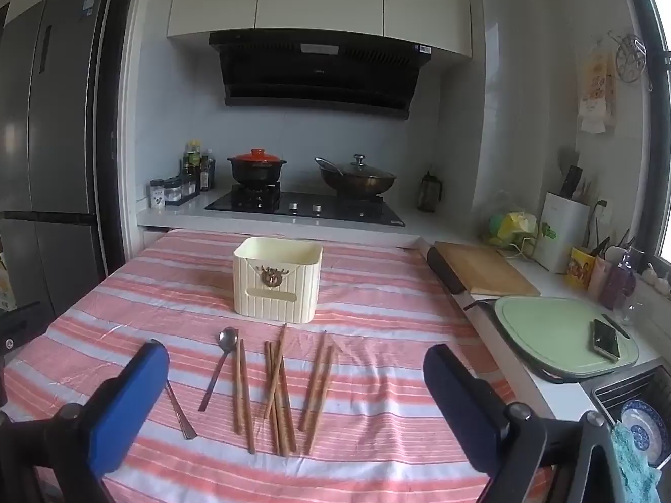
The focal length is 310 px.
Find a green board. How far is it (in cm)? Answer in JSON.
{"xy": [551, 331], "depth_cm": 43.5}
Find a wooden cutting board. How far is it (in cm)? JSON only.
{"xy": [480, 267], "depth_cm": 70.4}
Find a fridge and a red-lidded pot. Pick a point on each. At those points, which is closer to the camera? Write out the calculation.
Fridge: at (43, 123), depth ≈ 88.9 cm
Red-lidded pot: at (256, 169), depth ≈ 120.4 cm
Comparison: 88.9 < 120.4
Answer: fridge
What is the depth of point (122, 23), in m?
0.73
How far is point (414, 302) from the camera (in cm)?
67.4
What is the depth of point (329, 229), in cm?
101.0
